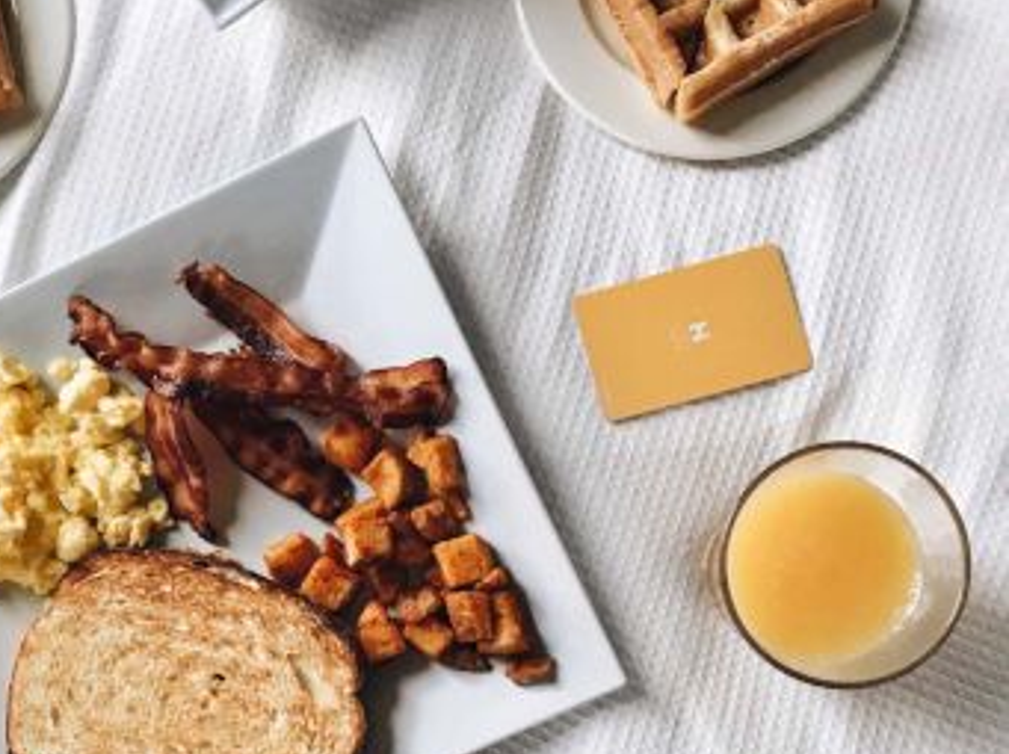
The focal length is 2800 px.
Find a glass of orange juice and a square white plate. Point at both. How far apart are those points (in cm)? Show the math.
Glass of orange juice: pixel (844, 563), depth ≈ 104.1 cm
Square white plate: pixel (344, 306), depth ≈ 107.2 cm
Offset in the image plane ≈ 21.0 cm
Depth offset = 107.2 - 104.1 = 3.1 cm
Total distance = √(offset in the image plane² + depth offset²) = √(21.0² + 3.1²) = 21.2 cm
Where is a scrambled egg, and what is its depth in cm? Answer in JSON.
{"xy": [34, 471], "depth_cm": 105.8}
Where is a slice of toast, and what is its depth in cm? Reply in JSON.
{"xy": [187, 699], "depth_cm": 107.9}
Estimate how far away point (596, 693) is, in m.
1.043
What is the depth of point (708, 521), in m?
1.067
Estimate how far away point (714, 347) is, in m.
1.061
